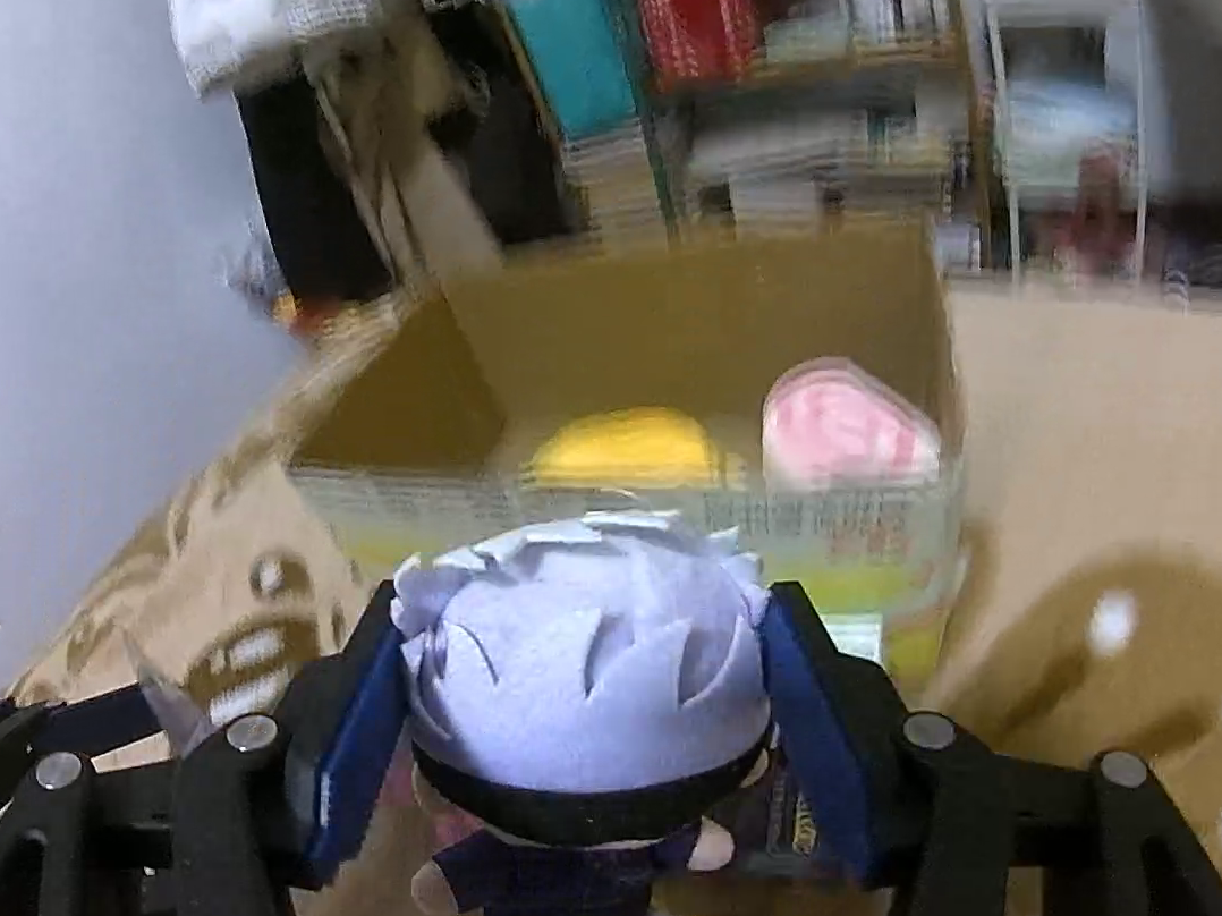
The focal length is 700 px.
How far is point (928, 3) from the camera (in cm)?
78.6
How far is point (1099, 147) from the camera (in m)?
0.611
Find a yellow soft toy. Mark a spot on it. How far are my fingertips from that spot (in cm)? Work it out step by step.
Where the fingertips would meet: pixel (595, 608), depth ≈ 12.9 cm
Yellow soft toy: pixel (631, 447), depth ≈ 30.3 cm
Forward = object depth - fingertip depth = 30.3 - 12.9 = 17.4 cm
Right of the fingertips ≈ 1.7 cm
Down from the fingertips ≈ -2.3 cm
Straight-line distance = √(forward² + right² + down²) = √(17.4² + 1.7² + (-2.3)²) = 17.6 cm
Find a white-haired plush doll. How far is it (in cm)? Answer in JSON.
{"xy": [582, 685], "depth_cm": 9.5}
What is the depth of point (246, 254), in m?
1.207
